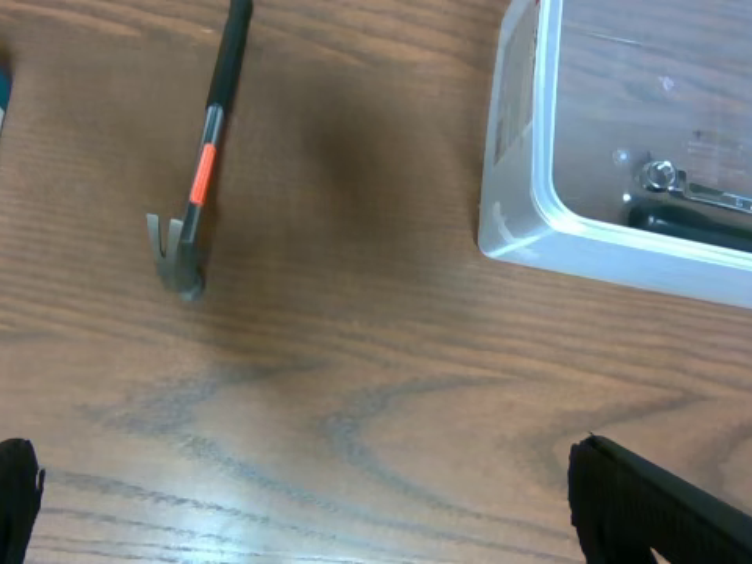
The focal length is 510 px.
Which image half, right or left, should the arm drop a lid in so it is on the other side from the black-and-yellow screwdriver near (680, 221)?
Answer: Left
If the camera turned away from the black-and-yellow screwdriver near (680, 221) by mistake, from which edge of the view would the black-and-yellow screwdriver near (680, 221) leave, right or left?
Answer: Right
